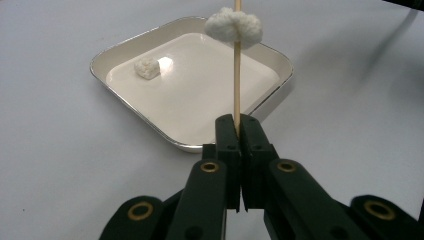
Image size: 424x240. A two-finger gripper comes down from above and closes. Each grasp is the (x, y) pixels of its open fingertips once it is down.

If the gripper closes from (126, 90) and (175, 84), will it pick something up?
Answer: No

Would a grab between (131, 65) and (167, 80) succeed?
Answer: Yes

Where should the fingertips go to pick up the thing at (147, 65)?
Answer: [[124, 76], [171, 69]]

